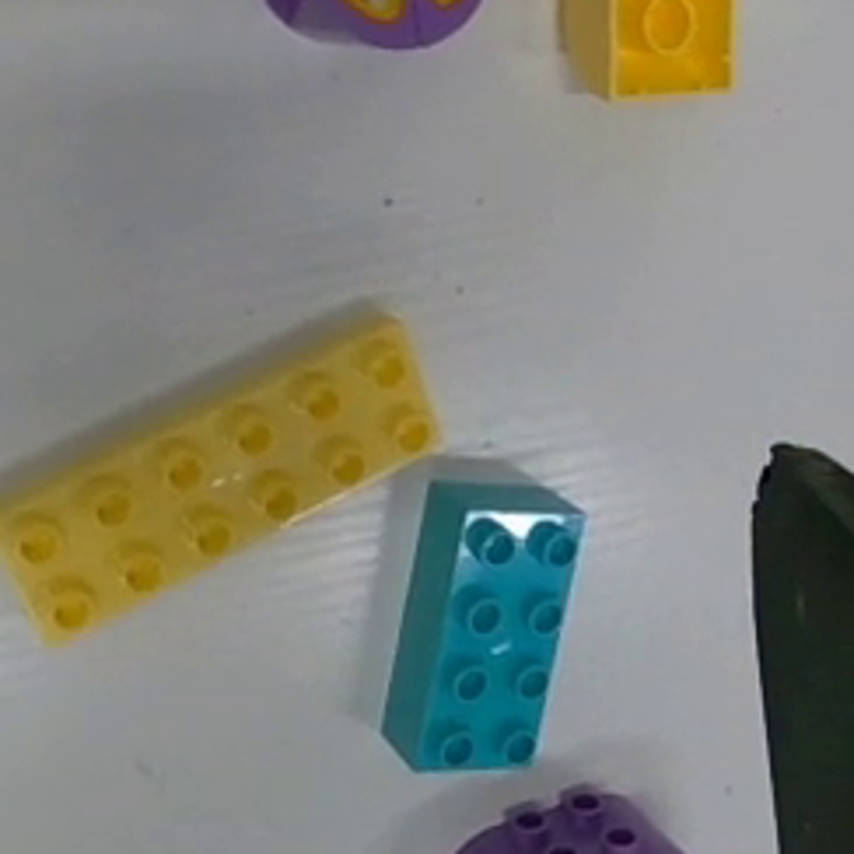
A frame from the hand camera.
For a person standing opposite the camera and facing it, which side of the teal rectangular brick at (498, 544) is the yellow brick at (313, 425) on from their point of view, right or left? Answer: right
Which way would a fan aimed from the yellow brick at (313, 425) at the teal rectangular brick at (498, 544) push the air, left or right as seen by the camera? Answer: right
